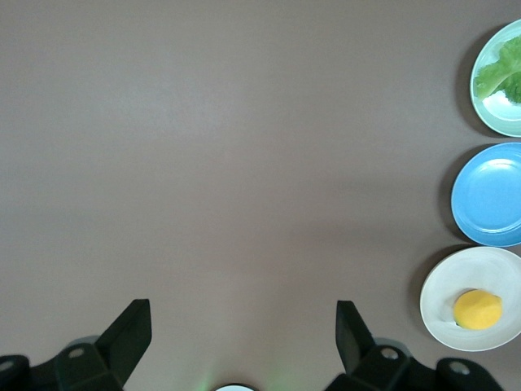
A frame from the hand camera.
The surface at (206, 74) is 0 mm above the work surface.
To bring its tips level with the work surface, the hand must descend 461 mm.
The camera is 611 mm above the work surface.
